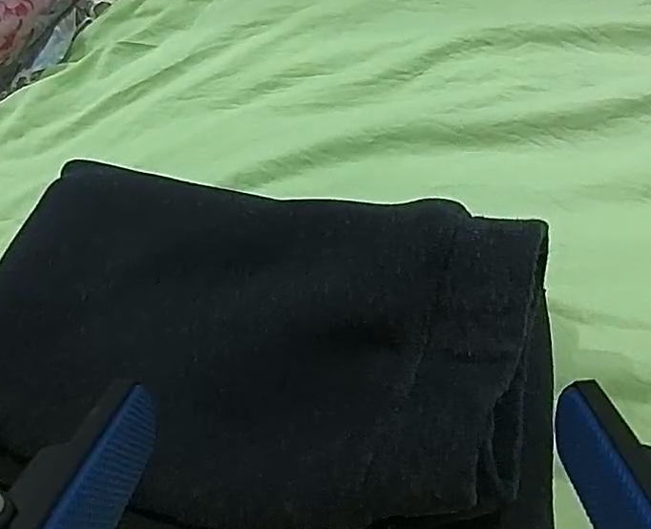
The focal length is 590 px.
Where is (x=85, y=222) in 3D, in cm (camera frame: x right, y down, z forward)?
(-9.7, -1.6, 22.4)

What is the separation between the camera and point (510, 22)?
33.4 centimetres

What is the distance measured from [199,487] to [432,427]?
0.07m

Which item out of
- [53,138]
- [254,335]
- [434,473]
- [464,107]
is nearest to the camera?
[434,473]

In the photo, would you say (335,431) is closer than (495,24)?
Yes

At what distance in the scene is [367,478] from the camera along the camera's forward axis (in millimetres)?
157

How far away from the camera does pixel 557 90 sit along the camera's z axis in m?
0.30

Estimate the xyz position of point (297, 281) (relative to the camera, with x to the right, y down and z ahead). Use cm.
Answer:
(-0.9, 0.6, 19.7)

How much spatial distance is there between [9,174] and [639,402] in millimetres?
425

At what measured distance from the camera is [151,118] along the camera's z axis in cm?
38.7

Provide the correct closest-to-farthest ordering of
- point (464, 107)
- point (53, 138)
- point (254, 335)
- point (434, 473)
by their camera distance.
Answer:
point (434, 473), point (254, 335), point (464, 107), point (53, 138)

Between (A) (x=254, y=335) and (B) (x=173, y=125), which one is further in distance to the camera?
(B) (x=173, y=125)

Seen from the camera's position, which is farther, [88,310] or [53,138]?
[53,138]

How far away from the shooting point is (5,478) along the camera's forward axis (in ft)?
0.59

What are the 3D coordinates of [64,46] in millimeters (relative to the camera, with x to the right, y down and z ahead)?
(-249, -202, 491)

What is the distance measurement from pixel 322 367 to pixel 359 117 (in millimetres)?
190

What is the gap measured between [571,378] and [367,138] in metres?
0.17

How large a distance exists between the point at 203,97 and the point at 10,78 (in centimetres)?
24.0

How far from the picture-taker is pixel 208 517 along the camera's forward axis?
16.8cm

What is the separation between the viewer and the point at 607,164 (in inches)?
10.77

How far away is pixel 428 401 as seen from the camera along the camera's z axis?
0.17m

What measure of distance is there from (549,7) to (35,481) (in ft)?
1.22

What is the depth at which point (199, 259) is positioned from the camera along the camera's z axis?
0.697 ft
